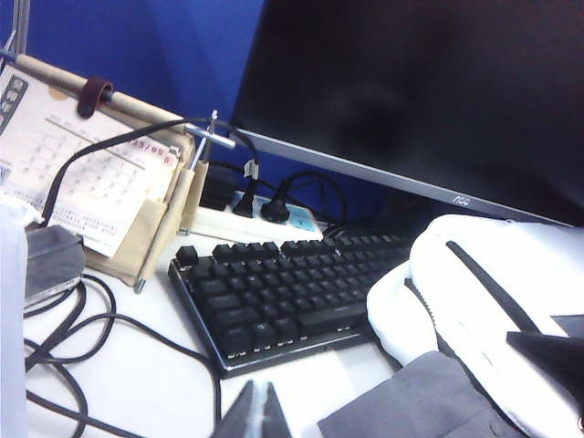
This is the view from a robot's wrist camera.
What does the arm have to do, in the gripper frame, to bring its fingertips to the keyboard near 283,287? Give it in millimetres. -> The gripper should go 9 mm to the left, 169 mm down and 250 mm forward.
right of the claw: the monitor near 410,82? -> yes
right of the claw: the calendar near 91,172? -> no
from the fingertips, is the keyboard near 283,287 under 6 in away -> no
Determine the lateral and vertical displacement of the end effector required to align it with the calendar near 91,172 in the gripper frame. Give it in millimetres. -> The sideways and vertical offset from the gripper's axis to the calendar near 91,172 is 180 mm to the left and 64 mm down.
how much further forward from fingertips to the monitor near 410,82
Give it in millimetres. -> 393 mm along the approach axis.
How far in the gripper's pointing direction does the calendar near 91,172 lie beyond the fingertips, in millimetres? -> About 280 mm, forward only.
